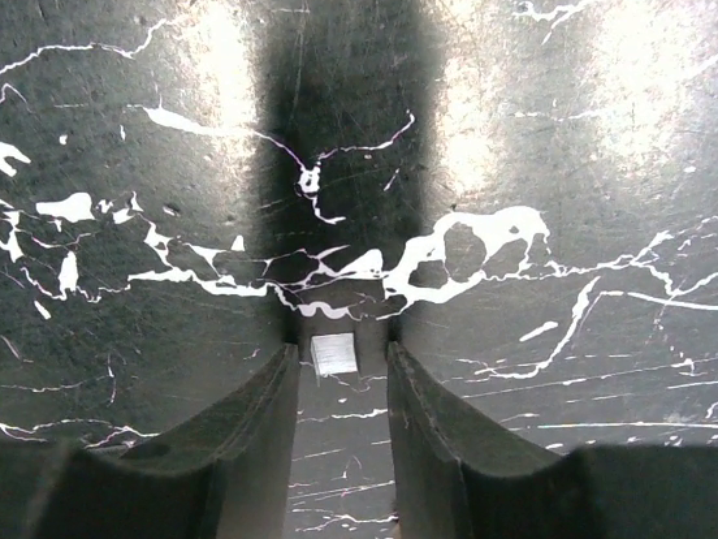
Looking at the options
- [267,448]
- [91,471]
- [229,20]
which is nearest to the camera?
[91,471]

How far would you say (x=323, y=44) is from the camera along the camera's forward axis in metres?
0.107

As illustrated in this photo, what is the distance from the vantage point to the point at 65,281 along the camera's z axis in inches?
5.36

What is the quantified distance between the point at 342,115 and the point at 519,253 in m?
0.057

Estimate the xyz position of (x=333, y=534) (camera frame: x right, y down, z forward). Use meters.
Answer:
(-0.010, 0.106, 0.200)

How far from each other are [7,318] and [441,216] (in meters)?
0.125

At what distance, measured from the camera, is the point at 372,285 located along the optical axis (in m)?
0.138

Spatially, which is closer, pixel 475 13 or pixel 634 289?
pixel 475 13

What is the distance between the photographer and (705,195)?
0.410 ft

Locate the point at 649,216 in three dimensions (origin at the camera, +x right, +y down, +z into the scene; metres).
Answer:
(0.072, -0.013, 0.128)

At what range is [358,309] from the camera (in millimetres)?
142

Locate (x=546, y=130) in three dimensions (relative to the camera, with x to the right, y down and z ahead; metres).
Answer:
(0.042, -0.031, 0.116)

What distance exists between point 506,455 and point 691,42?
94 millimetres

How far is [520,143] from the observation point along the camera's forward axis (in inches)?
4.64

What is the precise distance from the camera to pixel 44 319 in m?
0.143

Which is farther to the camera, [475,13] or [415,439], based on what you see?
[475,13]

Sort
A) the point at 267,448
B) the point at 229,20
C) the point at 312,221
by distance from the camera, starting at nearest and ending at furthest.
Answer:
the point at 267,448 → the point at 229,20 → the point at 312,221

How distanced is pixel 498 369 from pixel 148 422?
114mm

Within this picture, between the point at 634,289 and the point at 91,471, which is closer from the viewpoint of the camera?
the point at 91,471

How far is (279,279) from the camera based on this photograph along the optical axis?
13.6 centimetres

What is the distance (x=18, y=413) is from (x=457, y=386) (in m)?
0.143

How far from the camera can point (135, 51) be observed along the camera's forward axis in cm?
10.6

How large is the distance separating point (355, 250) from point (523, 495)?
3.77 inches
